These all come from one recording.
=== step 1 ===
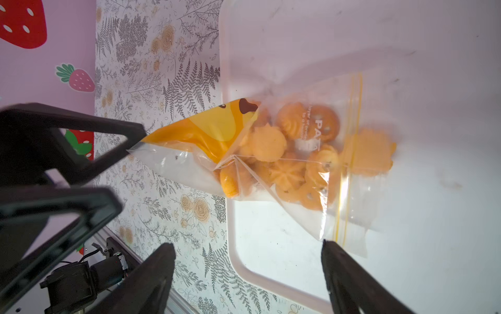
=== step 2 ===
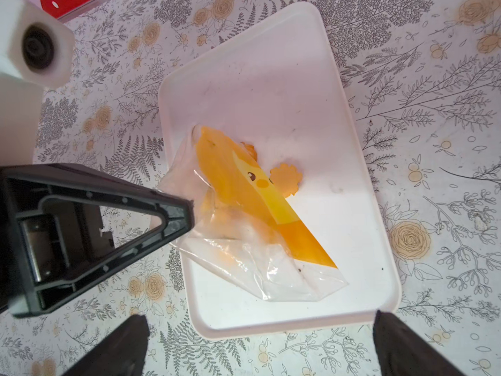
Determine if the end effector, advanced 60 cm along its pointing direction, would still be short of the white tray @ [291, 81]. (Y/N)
N
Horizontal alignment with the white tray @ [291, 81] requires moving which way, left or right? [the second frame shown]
right
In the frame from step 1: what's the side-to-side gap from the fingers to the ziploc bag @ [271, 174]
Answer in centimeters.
right by 2.4
